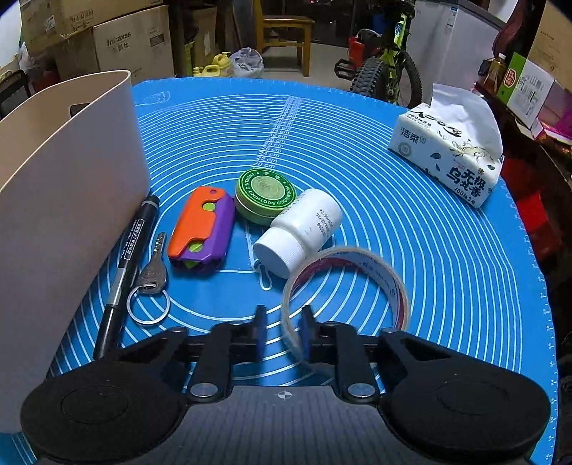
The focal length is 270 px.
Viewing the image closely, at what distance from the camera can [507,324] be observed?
6.75 inches

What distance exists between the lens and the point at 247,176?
0.21 m

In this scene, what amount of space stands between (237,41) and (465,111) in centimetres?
192.6

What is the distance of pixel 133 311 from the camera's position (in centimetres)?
16.5

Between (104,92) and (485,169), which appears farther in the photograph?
(485,169)

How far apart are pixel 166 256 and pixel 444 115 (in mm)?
339

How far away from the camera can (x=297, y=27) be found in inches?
50.85

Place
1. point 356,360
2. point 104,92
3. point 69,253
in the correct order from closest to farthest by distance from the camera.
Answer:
point 356,360
point 69,253
point 104,92

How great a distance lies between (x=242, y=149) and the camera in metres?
0.28

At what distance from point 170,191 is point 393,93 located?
27.05 inches

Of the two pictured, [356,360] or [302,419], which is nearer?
[302,419]

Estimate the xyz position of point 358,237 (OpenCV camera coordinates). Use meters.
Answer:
(0.060, -0.012, 0.214)

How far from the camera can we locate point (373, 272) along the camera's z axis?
189mm

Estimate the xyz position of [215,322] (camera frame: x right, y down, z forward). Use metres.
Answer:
(-0.046, 0.046, 0.167)

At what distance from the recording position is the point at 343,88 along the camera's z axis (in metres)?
1.51

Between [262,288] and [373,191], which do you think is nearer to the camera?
[262,288]

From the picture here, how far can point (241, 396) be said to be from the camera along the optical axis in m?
0.06

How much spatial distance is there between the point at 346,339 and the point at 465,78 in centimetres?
137.1

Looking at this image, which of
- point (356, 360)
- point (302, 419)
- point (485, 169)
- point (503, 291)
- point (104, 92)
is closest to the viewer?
point (302, 419)

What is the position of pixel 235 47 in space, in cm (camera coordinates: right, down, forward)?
(-36.1, -145.0, 146.1)

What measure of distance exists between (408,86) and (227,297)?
134.8 cm

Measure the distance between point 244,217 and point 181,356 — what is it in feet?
0.46

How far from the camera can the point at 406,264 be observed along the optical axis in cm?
20.2
